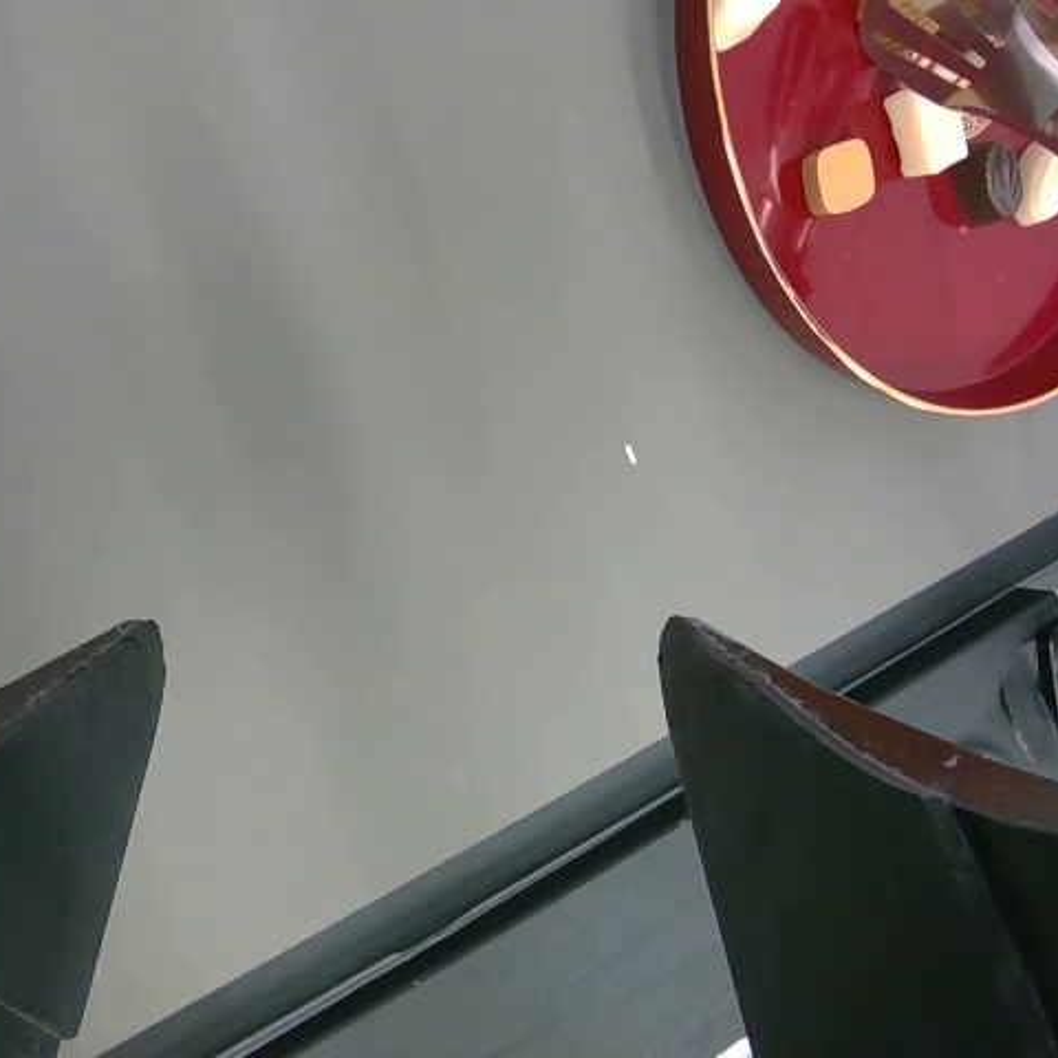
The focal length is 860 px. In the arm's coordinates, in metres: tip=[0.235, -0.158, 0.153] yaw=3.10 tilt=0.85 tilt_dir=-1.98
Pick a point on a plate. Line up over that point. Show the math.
Plate: at (922, 353)
Going straight down, the gripper lands at: (248, 552)
Error right in the image ≈ 0.299 m
Error up in the image ≈ 0.074 m
Image right, in the arm's axes = (cos(yaw), sin(yaw)) = (cos(3.10), sin(3.10)) = (-0.999, 0.042)
Image up, in the arm's axes = (-sin(yaw), cos(yaw)) = (-0.042, -0.999)
Move = error right · image right + error up · image up = 0.299 · (-0.999, 0.042) + 0.074 · (-0.042, -0.999) = (-0.302, -0.061) m
Goal = tip + move = (0.235, -0.158) + (-0.302, -0.061) = (-0.067, -0.219) m
Distance to move = √((-0.302)² + (-0.061)²) = 0.308 m
Lined up before the move (within 0.02 m)? 0.308 ≥ 0.02, so no
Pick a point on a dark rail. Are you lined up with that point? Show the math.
Dark rail: at (569, 838)
Going straight down, the gripper lands at: (248, 552)
Error right in the image ≈ 0.133 m
Error up in the image ≈ -0.128 m
Image right, in the arm's axes = (cos(yaw), sin(yaw)) = (cos(3.10), sin(3.10)) = (-0.999, 0.042)
Image up, in the arm's axes = (-sin(yaw), cos(yaw)) = (-0.042, -0.999)
Move = error right · image right + error up · image up = 0.133 · (-0.999, 0.042) + (-0.128) · (-0.042, -0.999) = (-0.127, 0.133) m
Goal = tip + move = (0.235, -0.158) + (-0.127, 0.133) = (0.108, -0.025) m
Distance to move = √((-0.127)² + 0.133²) = 0.184 m
Lined up (within 0.02 m)? 0.184 ≥ 0.02, so no
